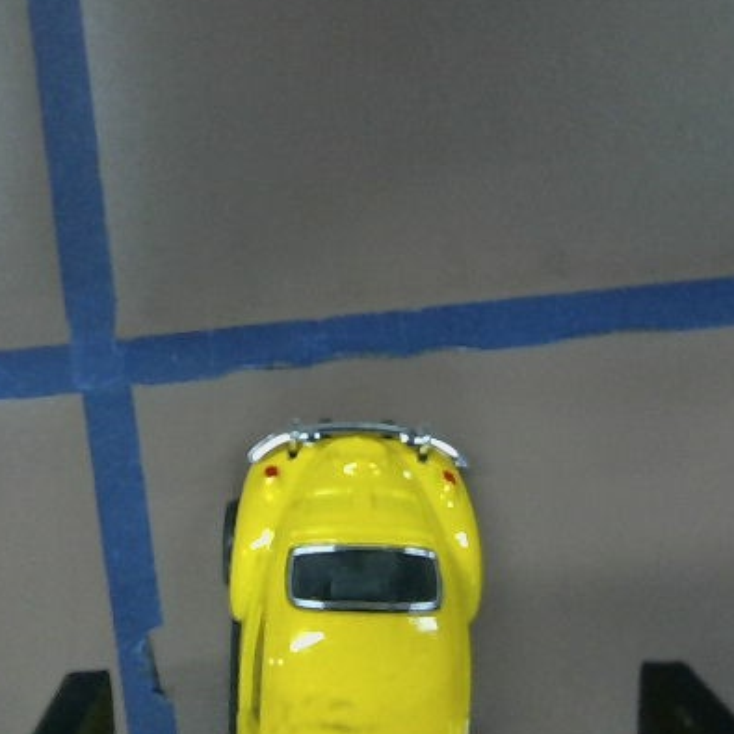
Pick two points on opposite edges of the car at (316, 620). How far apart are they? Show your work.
True size: about 4.3 cm
Endpoints: (233, 620), (472, 620)
Size in pixels = 472 - 233 = 239 px
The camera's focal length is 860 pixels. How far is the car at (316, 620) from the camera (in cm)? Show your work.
Distance = focal length * true size / size in pixels = 860 * 4.3 / 239 = 15.5 cm
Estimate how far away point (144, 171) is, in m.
0.167
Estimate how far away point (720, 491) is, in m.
0.176
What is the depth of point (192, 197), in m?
0.168
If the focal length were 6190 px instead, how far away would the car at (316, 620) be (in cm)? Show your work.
Distance = focal length * true size / size in pixels = 6190 * 4.3 / 239 = 111.4 cm
